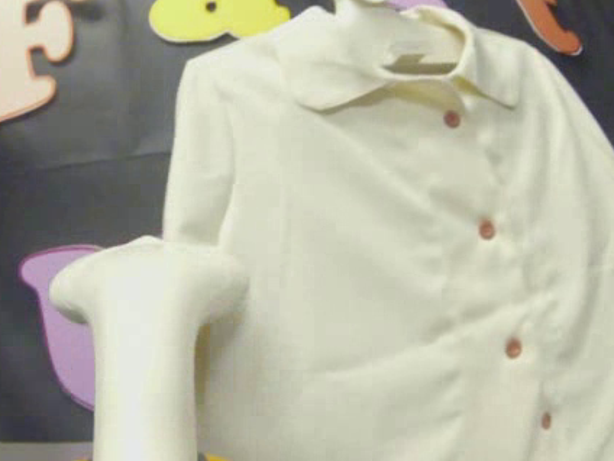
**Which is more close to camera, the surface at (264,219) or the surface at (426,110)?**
The surface at (264,219)

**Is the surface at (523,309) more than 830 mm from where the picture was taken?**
No

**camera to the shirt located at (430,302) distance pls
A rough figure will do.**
328 mm

